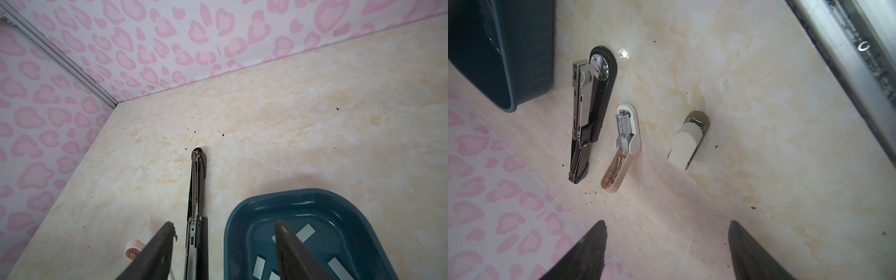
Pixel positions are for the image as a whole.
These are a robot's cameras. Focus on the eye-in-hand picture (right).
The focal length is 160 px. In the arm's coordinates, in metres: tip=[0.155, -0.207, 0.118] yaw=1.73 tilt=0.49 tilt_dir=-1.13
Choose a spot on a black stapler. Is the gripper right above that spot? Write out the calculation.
Black stapler: pixel (603, 97)
Spot straight below the gripper: (710, 134)
Gap right in the image ≈ -0.145 m
Gap up in the image ≈ 0.020 m
Image right, in the arm's axes = (cos(yaw), sin(yaw)) = (cos(1.73), sin(1.73)) = (-0.159, 0.987)
Image up, in the arm's axes = (-sin(yaw), cos(yaw)) = (-0.987, -0.159)
Move = gap right * image right + gap up * image up = -0.145 * (-0.159, 0.987) + 0.020 * (-0.987, -0.159) = (0.003, -0.146) m
Goal = tip + move = (0.155, -0.207) + (0.003, -0.146) = (0.158, -0.353) m
Distance to move = sqrt(0.003^2 + (-0.146)^2) = 0.146 m
Lined up (within 0.02 m)? 0.146 >= 0.02, so no
